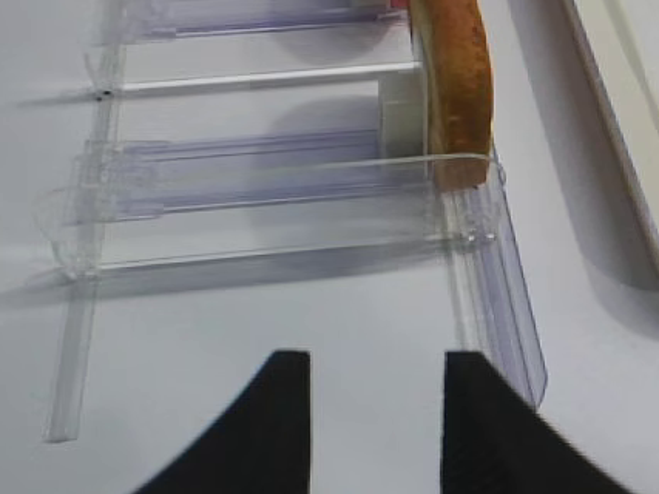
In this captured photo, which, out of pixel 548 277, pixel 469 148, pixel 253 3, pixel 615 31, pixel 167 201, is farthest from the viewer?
pixel 253 3

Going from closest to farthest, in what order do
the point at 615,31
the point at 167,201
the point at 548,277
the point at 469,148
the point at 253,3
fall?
the point at 469,148 → the point at 548,277 → the point at 167,201 → the point at 615,31 → the point at 253,3

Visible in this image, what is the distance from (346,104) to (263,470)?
0.988ft

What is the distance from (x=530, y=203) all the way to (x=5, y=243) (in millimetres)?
229

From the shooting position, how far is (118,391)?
29.7 cm

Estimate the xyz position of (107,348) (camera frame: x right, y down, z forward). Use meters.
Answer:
(-0.088, 0.040, 0.307)

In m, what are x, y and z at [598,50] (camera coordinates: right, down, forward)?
(0.135, -0.099, 0.374)

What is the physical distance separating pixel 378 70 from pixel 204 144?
9.5 centimetres

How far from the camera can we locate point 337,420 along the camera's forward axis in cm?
28.5

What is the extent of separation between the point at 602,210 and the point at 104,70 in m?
0.253

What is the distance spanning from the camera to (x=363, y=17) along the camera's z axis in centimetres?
40.1

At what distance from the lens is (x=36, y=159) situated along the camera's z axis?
0.362 metres

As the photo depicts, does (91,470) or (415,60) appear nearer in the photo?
(91,470)

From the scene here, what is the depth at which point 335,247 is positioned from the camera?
32.5cm

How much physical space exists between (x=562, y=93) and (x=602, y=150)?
0.039 meters

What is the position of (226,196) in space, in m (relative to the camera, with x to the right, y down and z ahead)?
(-0.046, -0.023, 0.343)

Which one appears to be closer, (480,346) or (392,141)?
(480,346)

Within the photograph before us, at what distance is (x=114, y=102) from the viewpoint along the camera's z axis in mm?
378

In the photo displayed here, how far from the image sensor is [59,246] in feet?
1.096

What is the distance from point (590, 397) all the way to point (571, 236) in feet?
0.237

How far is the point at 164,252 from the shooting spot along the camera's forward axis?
330 mm

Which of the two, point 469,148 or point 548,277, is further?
point 548,277

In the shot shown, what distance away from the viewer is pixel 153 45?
1.306ft
